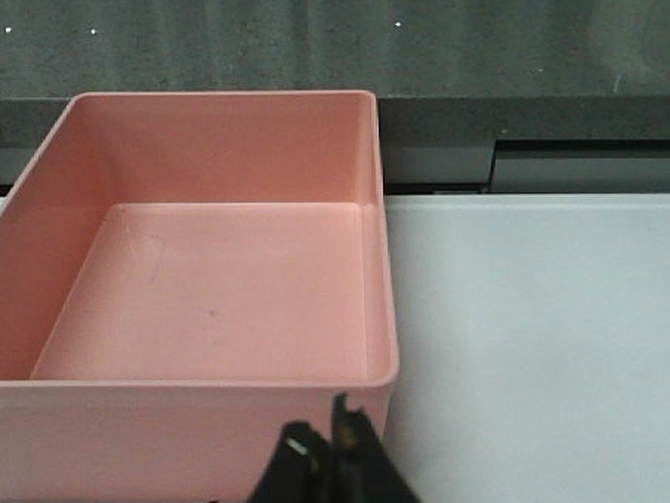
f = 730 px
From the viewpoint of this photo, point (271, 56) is 0.667 m away.
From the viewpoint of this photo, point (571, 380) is 0.471 m away.
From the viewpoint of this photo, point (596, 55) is 0.659 m away.
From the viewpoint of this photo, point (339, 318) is 0.515 m away.
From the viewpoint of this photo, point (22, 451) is 0.362 m away.
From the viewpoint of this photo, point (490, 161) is 0.643 m away.
